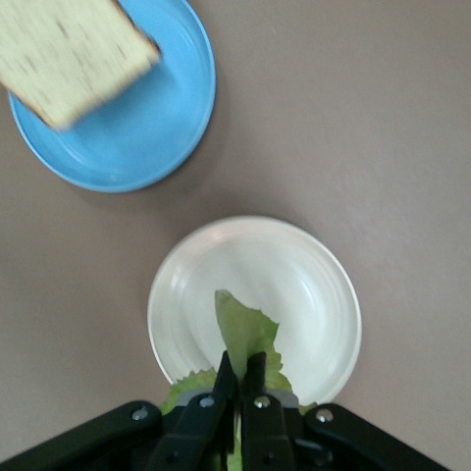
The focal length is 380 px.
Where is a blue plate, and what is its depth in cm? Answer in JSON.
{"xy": [136, 137], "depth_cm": 36.0}
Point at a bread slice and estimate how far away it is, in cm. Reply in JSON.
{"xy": [65, 54], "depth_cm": 27.0}
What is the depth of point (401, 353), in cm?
36.5
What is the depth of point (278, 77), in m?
0.352
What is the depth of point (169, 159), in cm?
34.8
